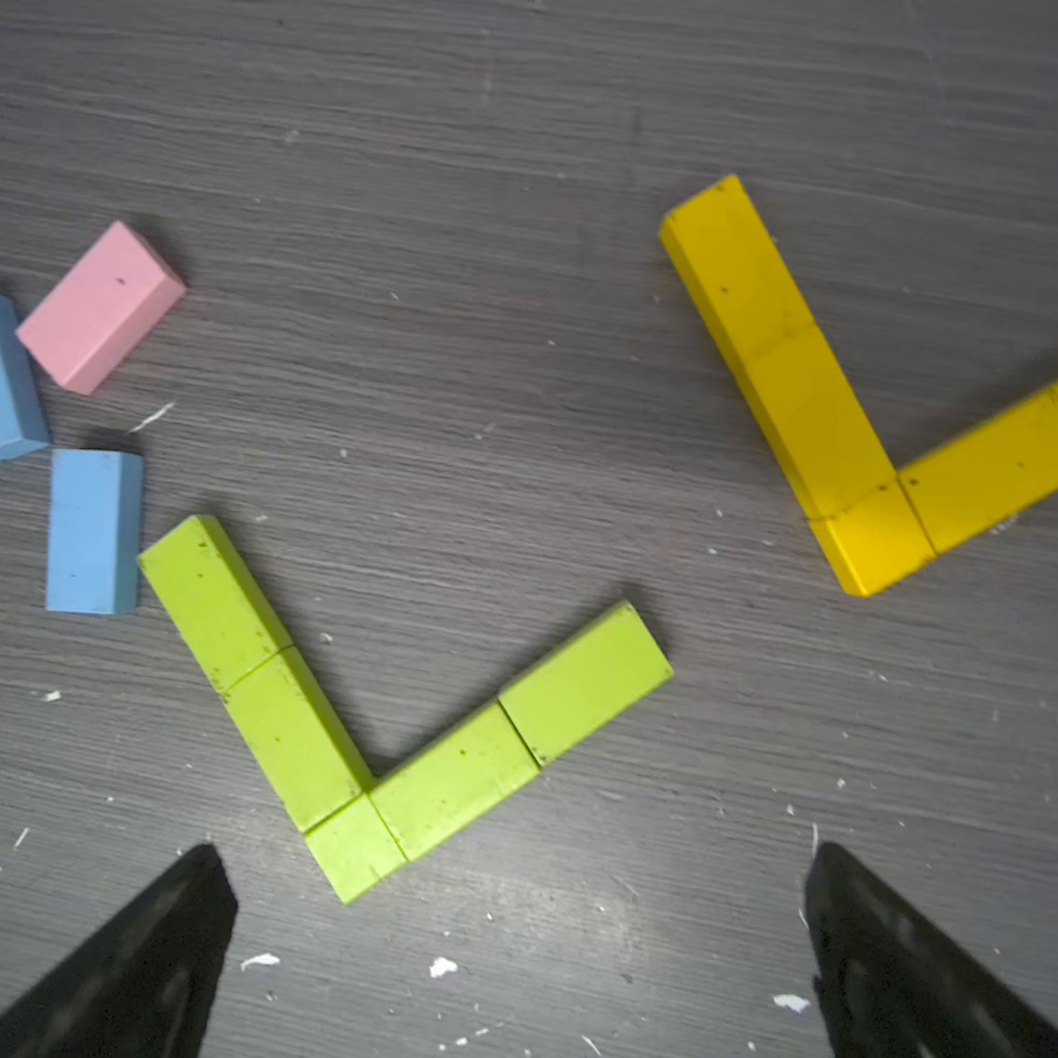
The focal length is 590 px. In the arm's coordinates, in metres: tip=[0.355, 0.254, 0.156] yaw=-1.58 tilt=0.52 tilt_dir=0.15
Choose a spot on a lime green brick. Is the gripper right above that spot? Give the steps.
Lime green brick: pixel (477, 765)
Spot straight below the gripper: (566, 696)
Gap right in the picture ≈ -0.034 m
Gap up in the picture ≈ -0.025 m
Picture right, in the arm's axes = (cos(yaw), sin(yaw)) = (cos(-1.58), sin(-1.58)) = (-0.009, -1.000)
Picture up, in the arm's axes = (-sin(yaw), cos(yaw)) = (1.000, -0.009)
Move = gap right * picture right + gap up * picture up = -0.034 * (-0.009, -1.000) + (-0.025) * (1.000, -0.009) = (-0.025, 0.034) m
Target = tip + move = (0.355, 0.254) + (-0.025, 0.034) = (0.330, 0.288) m
Length of the move = sqrt((-0.025)^2 + 0.034^2) = 0.042 m
Lined up (within 0.02 m)? 0.042 >= 0.02, so no
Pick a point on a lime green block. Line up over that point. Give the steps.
Lime green block: pixel (606, 666)
Spot straight below the gripper: (566, 696)
Gap right in the picture ≈ 0.015 m
Gap up in the picture ≈ 0.010 m
Picture right, in the arm's axes = (cos(yaw), sin(yaw)) = (cos(-1.58), sin(-1.58)) = (-0.009, -1.000)
Picture up, in the arm's axes = (-sin(yaw), cos(yaw)) = (1.000, -0.009)
Move = gap right * picture right + gap up * picture up = 0.015 * (-0.009, -1.000) + 0.010 * (1.000, -0.009) = (0.010, -0.015) m
Target = tip + move = (0.355, 0.254) + (0.010, -0.015) = (0.365, 0.239) m
Length of the move = sqrt(0.010^2 + (-0.015)^2) = 0.018 m
Lined up already (within 0.02 m)? 0.018 < 0.02, so yes
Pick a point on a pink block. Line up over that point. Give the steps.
Pink block: pixel (118, 288)
Spot straight below the gripper: (566, 696)
Gap right in the picture ≈ -0.176 m
Gap up in the picture ≈ 0.146 m
Picture right, in the arm's axes = (cos(yaw), sin(yaw)) = (cos(-1.58), sin(-1.58)) = (-0.009, -1.000)
Picture up, in the arm's axes = (-sin(yaw), cos(yaw)) = (1.000, -0.009)
Move = gap right * picture right + gap up * picture up = -0.176 * (-0.009, -1.000) + 0.146 * (1.000, -0.009) = (0.148, 0.175) m
Target = tip + move = (0.355, 0.254) + (0.148, 0.175) = (0.503, 0.429) m
Length of the move = sqrt(0.148^2 + 0.175^2) = 0.229 m
Lined up already (within 0.02 m)? 0.229 >= 0.02, so no
